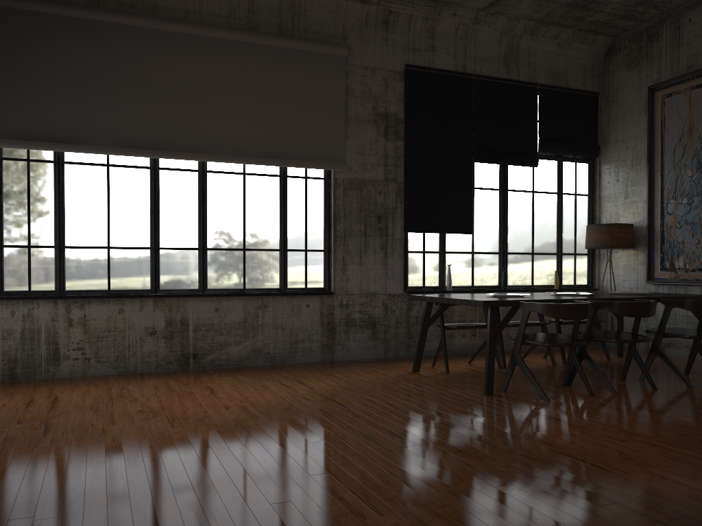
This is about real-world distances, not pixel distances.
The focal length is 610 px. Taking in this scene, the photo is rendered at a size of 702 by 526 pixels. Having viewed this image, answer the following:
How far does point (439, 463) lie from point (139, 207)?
539 centimetres

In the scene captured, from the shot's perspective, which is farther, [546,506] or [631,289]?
[631,289]

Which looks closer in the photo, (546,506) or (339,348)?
(546,506)

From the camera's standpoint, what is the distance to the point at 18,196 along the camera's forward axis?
726cm

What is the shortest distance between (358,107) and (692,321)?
584cm

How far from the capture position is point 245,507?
338 centimetres

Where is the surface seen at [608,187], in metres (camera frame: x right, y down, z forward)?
(4.42, -1.64, 10.44)

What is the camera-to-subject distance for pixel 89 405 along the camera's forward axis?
19.4 ft

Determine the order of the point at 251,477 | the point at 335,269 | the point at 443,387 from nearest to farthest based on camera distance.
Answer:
the point at 251,477 < the point at 443,387 < the point at 335,269

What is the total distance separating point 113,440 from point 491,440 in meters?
2.93

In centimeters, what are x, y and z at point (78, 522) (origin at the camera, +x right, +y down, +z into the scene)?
(-142, 125, 317)

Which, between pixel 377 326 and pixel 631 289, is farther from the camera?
pixel 631 289

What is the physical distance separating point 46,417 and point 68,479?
1.85 m

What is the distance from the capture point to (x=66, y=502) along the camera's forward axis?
345 cm

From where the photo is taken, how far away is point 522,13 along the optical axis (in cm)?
933

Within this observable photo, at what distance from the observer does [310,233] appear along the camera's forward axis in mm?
8687

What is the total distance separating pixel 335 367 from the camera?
821 cm

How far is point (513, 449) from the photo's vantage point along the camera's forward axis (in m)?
4.47

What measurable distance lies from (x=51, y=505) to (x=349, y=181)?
6.26m

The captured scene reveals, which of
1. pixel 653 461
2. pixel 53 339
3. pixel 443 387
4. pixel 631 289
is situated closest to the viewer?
pixel 653 461

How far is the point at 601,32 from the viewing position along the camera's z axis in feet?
33.0

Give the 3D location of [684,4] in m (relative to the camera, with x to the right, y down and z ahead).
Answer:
(4.96, -4.14, 9.03)

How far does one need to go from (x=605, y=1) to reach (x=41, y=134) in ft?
26.2
